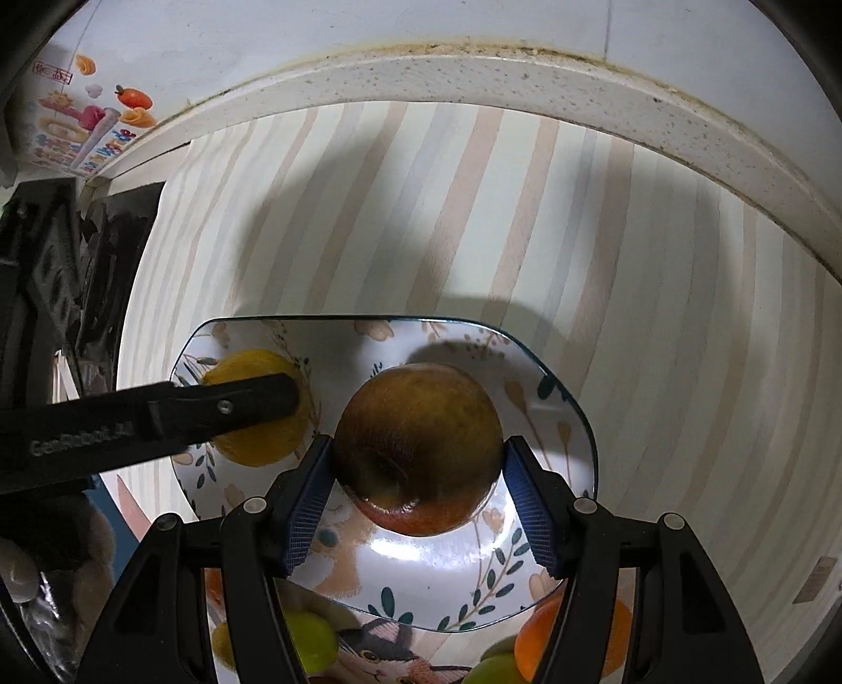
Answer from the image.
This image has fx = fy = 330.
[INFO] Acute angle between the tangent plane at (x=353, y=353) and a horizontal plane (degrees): 35
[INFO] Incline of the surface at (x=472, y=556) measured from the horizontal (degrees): 10
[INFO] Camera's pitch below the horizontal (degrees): 72
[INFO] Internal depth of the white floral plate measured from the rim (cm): 2.2
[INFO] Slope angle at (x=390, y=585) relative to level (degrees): 36
